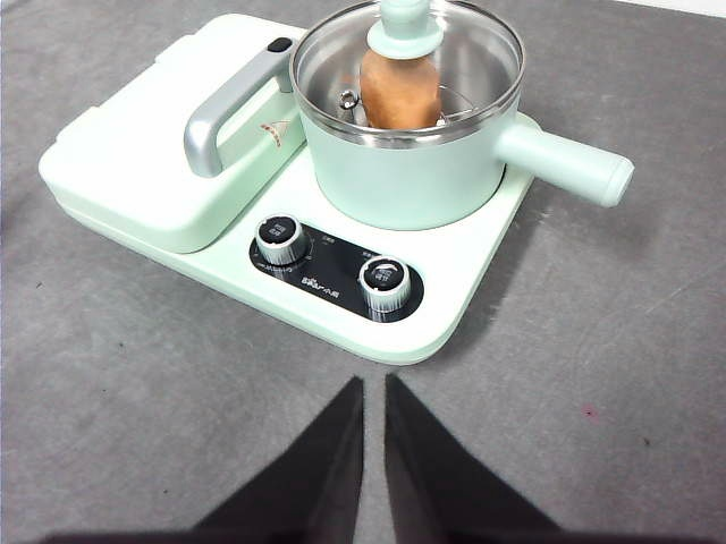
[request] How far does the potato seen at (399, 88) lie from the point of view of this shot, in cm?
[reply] 34.0 centimeters
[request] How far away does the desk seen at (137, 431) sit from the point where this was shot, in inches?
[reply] 14.2 inches
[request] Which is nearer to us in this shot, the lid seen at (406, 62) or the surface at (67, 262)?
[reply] the lid seen at (406, 62)
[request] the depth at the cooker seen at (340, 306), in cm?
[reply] 34.1 centimeters
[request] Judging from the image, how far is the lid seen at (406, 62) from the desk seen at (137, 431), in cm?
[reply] 31.3 centimeters
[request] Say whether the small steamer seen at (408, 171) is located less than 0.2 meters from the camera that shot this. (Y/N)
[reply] N
